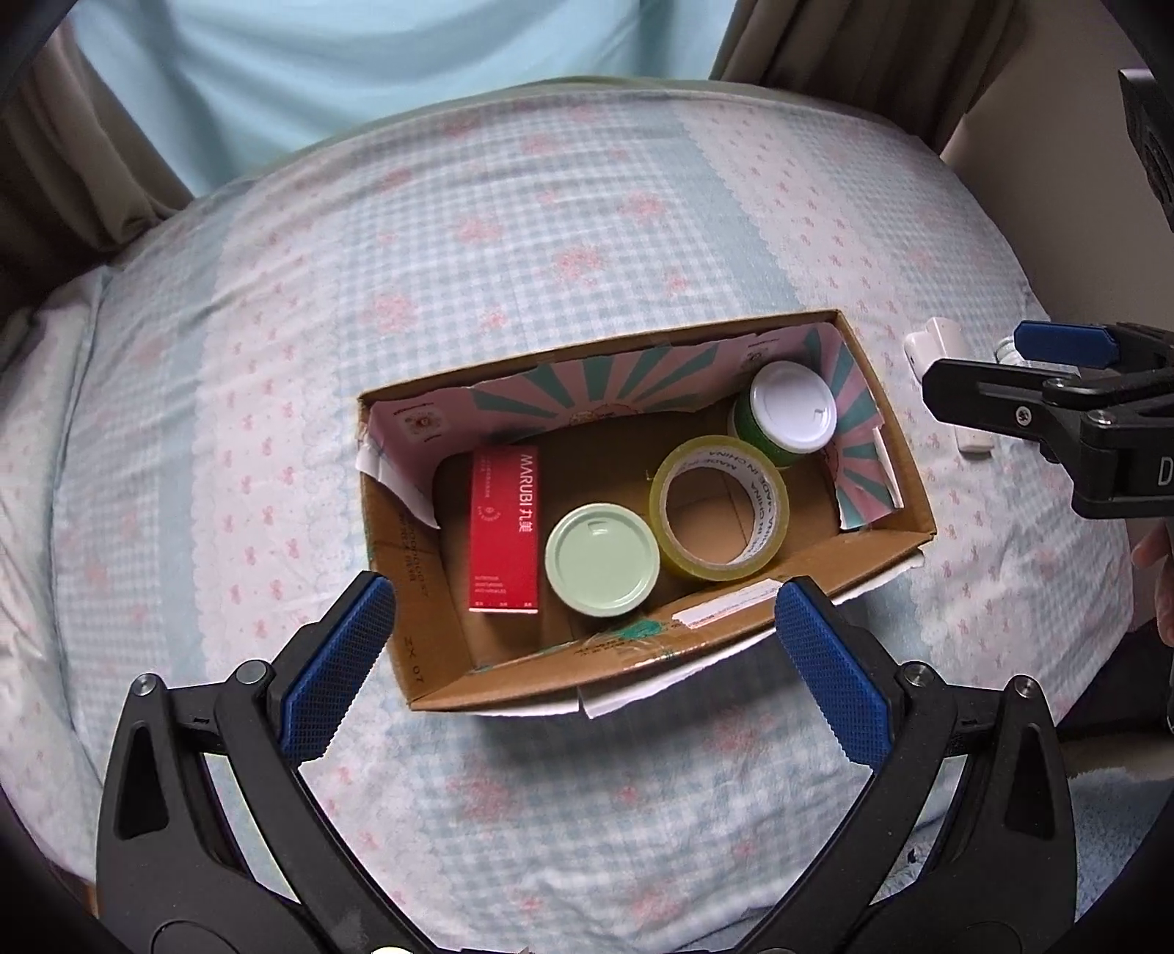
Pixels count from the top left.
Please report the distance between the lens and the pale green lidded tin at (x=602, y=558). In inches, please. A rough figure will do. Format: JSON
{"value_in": 11}
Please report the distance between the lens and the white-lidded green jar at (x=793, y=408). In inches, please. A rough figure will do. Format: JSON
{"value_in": 12}
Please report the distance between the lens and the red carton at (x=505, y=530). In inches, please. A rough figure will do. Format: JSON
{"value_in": 11}
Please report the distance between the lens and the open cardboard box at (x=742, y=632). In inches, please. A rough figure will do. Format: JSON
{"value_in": 8}
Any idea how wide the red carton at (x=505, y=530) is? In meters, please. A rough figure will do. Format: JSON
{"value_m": 0.04}
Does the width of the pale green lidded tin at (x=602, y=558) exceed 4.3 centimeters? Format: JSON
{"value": true}
